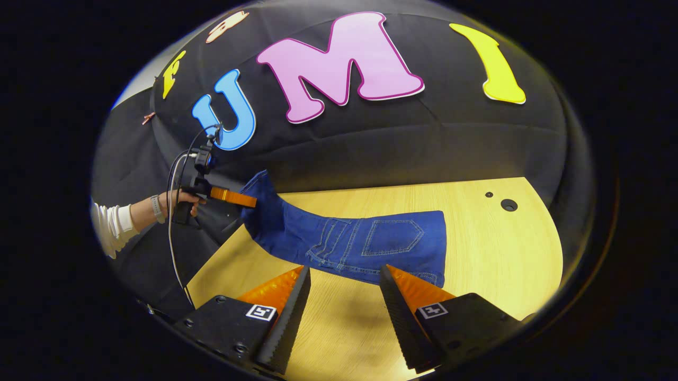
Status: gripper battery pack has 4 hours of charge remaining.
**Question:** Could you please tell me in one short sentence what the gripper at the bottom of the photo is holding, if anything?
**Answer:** The gripper's jaws are open and it isn't holding anything.

**Question:** Estimate the distance between the camera and the back pocket @ (394, 235). Use centimeters.
**Answer:** 35.8

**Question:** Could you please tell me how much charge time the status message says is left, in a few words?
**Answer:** 4 hours

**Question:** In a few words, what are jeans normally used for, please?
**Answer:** Wearing on the legs

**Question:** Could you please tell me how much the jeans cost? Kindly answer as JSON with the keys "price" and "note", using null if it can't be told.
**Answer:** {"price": null, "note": "The price can't be told from the photo."}

